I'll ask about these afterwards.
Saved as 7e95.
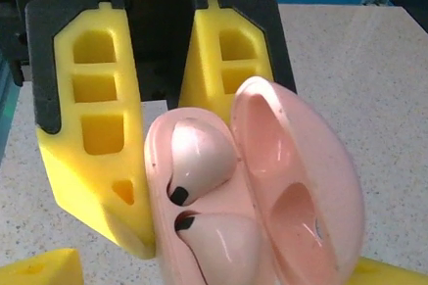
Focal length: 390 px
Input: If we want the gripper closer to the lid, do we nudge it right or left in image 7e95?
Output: Right
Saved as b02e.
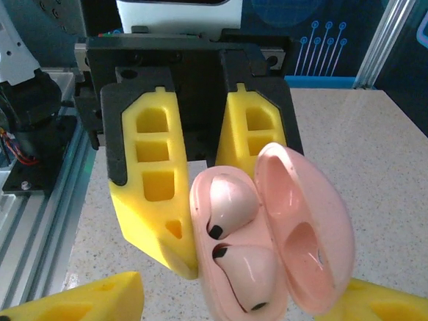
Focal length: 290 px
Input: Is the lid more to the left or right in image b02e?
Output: Right
